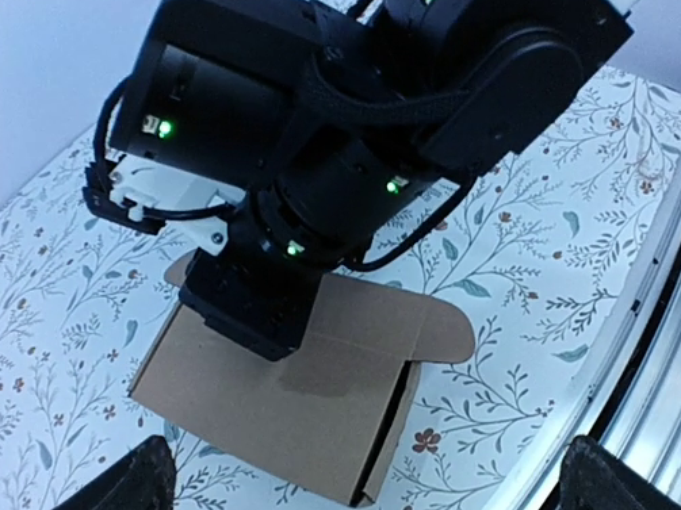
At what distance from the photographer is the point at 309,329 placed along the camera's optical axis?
29.4 centimetres

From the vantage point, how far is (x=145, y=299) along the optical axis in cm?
40.9

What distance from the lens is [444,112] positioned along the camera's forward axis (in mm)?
126

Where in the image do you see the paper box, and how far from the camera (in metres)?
(297, 395), 0.270 metres

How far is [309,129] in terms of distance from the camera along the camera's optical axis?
0.147 m

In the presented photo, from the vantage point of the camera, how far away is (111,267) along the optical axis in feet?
1.458

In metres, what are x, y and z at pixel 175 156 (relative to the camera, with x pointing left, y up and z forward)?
(0.055, 0.032, 0.145)

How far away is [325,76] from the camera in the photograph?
0.431 feet

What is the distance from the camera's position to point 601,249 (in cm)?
33.6

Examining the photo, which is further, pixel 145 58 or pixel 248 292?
pixel 248 292

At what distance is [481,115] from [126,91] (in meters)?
0.108

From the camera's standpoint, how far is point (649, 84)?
432 mm

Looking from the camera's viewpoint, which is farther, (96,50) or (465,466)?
(96,50)

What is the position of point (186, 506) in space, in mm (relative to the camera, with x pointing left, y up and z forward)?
(114, -185, 293)

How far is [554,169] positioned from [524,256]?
104mm

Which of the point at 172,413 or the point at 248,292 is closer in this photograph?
the point at 248,292

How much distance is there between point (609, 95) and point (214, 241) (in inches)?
17.81

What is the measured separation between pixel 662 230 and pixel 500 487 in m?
0.253
